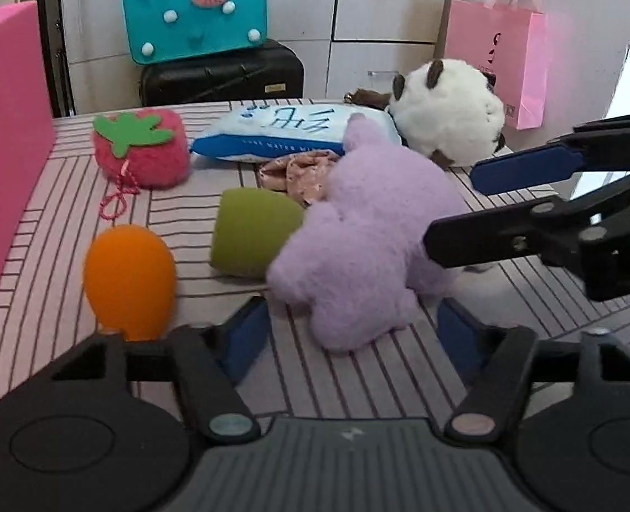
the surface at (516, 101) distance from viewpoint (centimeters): 71.5
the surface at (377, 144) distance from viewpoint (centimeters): 18.1
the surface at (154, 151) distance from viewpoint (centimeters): 20.5
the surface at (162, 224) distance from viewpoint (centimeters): 20.3
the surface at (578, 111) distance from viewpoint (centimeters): 63.9
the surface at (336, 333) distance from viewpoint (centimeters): 15.0
